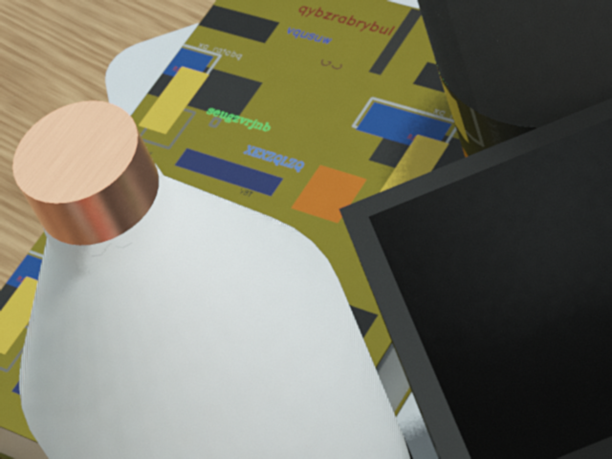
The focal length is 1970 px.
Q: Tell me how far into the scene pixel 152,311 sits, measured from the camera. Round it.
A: approximately 46 centimetres
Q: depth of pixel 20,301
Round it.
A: approximately 80 centimetres
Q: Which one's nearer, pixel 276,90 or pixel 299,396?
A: pixel 299,396
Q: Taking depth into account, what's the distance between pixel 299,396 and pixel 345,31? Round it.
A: approximately 38 centimetres
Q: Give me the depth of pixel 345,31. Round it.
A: approximately 84 centimetres
